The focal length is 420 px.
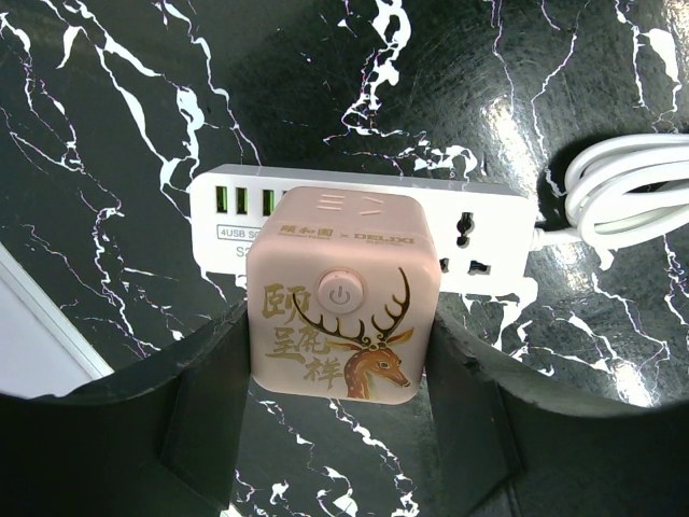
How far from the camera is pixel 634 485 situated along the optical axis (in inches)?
1.88

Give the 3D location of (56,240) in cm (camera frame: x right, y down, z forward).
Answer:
(-16.5, -1.2, 23.6)

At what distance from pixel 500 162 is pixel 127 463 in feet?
0.659

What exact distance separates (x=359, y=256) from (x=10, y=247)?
232 millimetres

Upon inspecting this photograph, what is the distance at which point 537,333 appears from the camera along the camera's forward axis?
0.786 ft

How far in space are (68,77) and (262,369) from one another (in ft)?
0.604

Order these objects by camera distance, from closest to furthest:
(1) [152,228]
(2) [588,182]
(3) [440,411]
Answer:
(3) [440,411] → (2) [588,182] → (1) [152,228]

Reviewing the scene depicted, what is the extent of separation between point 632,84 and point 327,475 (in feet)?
0.934

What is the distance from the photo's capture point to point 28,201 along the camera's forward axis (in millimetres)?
229

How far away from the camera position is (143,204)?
227 mm

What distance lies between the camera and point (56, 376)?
26.7cm

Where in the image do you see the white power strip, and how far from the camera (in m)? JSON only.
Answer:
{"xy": [484, 232], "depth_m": 0.191}

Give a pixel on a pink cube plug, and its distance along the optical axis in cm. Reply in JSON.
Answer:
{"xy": [339, 269], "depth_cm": 11.9}

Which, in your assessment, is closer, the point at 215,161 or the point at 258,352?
the point at 258,352

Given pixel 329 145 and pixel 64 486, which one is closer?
pixel 64 486

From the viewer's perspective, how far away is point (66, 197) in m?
0.228

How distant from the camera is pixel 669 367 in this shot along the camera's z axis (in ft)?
0.795

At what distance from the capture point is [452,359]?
0.355ft

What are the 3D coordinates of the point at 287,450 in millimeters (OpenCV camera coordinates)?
(-39, 125, 277)
